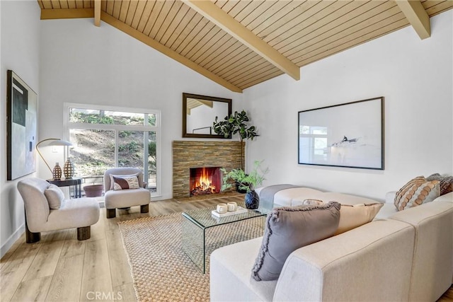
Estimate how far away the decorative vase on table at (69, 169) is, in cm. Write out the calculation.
Opposite edges: (68, 157), (69, 179)
Physical span ≈ 37.7 cm
Span in pixels = √((69 − 68)² + (179 − 157)²) = 22 px
Focal length ≈ 230 px
Distance from the camera = focal length × physical span ÷ span in pixels = 230 × 37.7 ÷ 22 = 394.1 cm
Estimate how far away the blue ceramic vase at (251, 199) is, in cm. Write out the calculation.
Opposite edges: (251, 190), (251, 209)
Physical span ≈ 26.8 cm
Span in pixels = 209 − 190 = 19 px
Distance from the camera = focal length × physical span ÷ span in pixels = 230 × 26.8 ÷ 19 = 324.4 cm
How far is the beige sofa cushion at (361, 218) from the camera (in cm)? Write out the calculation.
Opposite edges: (334, 234), (383, 204)
Physical span ≈ 35.9 cm
Span in pixels = √((383 − 334)² + (234 − 204)²) = 57 px
Distance from the camera = focal length × physical span ÷ span in pixels = 230 × 35.9 ÷ 57 = 144.9 cm
